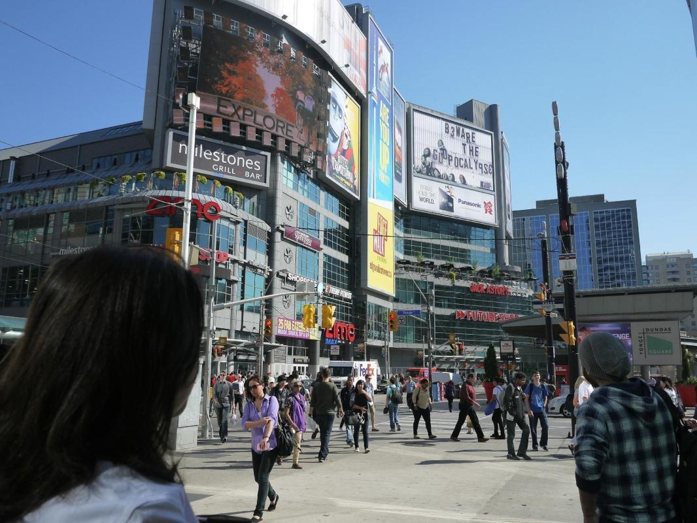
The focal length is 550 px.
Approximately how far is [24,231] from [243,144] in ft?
70.5

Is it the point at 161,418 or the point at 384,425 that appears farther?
the point at 384,425

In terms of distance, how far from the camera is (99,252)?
1.21 meters

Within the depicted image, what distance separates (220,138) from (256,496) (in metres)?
47.3

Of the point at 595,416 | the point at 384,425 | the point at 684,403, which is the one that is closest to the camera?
the point at 595,416

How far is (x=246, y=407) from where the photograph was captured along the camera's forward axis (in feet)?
28.6

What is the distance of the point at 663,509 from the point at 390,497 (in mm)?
6487

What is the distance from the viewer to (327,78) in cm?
6319

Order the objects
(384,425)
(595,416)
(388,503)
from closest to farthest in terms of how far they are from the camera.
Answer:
(595,416)
(388,503)
(384,425)

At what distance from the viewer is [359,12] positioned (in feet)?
258

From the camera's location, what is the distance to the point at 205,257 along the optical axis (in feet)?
133

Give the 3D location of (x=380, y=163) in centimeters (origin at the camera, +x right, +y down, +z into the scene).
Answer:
(440, -1339, 7538)

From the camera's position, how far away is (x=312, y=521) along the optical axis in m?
7.34

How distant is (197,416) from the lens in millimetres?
15172

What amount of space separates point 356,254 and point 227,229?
89.1 feet

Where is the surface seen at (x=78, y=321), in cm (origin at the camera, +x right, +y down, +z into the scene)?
(-55, 12, 113)

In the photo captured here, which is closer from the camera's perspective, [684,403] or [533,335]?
[684,403]

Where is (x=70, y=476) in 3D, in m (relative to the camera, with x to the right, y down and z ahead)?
(-0.51, 0.39, 1.01)

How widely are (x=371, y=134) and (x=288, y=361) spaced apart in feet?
110

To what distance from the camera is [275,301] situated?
173ft

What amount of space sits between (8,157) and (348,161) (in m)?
40.5

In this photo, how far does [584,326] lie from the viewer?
103ft

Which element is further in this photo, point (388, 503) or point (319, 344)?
point (319, 344)
